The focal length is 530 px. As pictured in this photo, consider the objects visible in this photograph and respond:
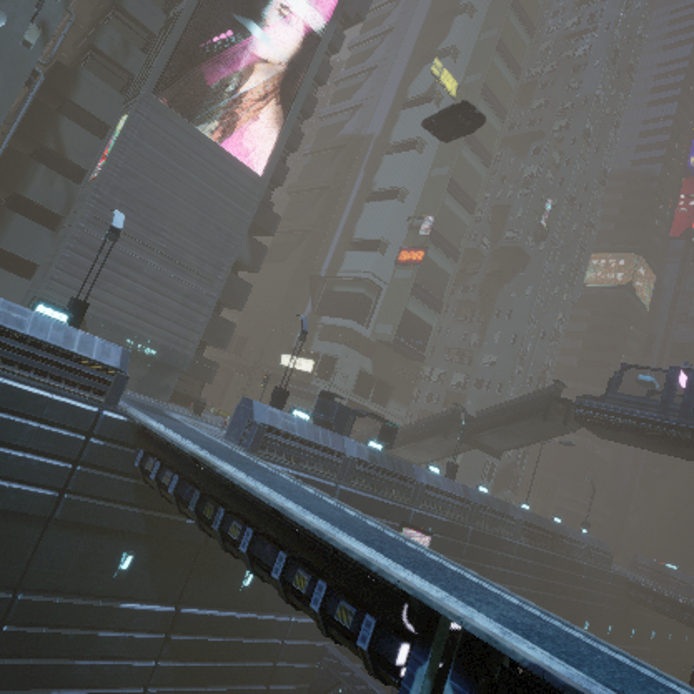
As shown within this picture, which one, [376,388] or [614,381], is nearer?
[614,381]

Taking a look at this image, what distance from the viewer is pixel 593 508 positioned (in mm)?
80888

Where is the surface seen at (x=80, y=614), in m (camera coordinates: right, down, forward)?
(-8.90, 8.84, 17.84)

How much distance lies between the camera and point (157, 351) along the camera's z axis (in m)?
29.8

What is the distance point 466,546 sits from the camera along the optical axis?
33516 millimetres

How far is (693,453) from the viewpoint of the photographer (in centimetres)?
3162

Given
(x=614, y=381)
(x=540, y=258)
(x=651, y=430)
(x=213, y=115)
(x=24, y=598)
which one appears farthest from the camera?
(x=540, y=258)

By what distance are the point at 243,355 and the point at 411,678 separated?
54575mm

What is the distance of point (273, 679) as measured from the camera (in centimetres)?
2421

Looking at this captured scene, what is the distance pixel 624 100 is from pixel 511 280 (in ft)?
109

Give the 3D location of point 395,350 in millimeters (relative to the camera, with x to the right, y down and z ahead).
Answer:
(4744, 130, 55039)

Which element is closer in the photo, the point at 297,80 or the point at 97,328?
the point at 97,328

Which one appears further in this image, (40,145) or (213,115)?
(213,115)

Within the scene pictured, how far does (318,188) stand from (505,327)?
28.1 m

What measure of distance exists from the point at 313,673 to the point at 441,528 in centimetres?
1012

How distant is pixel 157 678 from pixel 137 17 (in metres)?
33.2

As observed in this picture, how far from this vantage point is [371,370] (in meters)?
54.6

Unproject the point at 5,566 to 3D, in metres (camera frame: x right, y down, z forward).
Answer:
(-10.53, 6.71, 16.20)

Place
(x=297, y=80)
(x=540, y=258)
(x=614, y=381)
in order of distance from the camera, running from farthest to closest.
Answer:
(x=540, y=258)
(x=297, y=80)
(x=614, y=381)

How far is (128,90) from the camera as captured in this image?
29277 mm

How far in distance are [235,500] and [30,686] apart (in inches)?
418

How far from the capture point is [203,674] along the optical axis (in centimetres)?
2162

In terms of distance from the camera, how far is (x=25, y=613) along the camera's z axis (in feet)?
54.5
